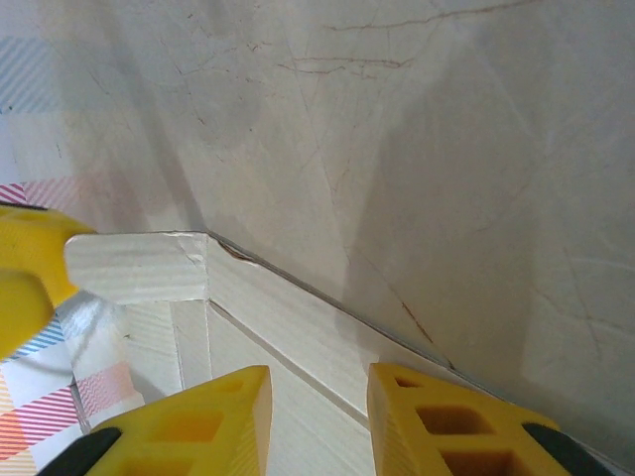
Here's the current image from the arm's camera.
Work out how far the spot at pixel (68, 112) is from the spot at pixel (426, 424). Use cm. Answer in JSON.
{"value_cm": 25.8}
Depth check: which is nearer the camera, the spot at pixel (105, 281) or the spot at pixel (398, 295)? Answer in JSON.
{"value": "spot at pixel (398, 295)"}
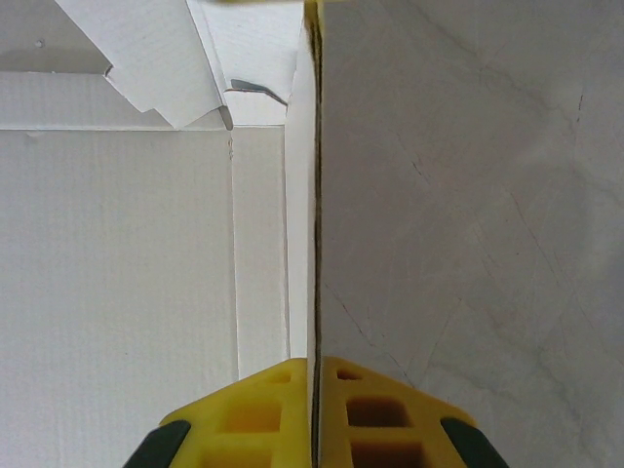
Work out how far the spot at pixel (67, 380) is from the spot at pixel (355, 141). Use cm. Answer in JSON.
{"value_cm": 19.5}
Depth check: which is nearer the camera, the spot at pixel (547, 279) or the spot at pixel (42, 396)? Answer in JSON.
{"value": "spot at pixel (42, 396)"}
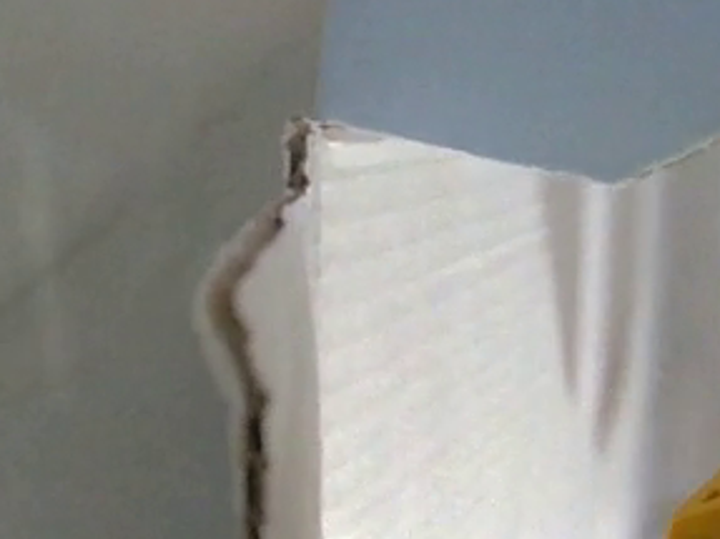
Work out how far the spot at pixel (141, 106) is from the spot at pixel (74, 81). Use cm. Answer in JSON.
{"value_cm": 1.4}
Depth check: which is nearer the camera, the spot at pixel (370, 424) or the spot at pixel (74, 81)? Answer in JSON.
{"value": "spot at pixel (74, 81)"}
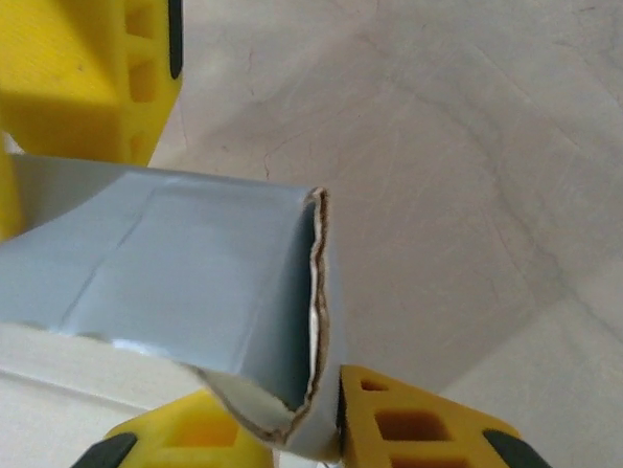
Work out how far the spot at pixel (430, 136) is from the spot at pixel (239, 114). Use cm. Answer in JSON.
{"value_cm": 11.8}
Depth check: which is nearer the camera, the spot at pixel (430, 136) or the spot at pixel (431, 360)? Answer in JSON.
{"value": "spot at pixel (431, 360)"}
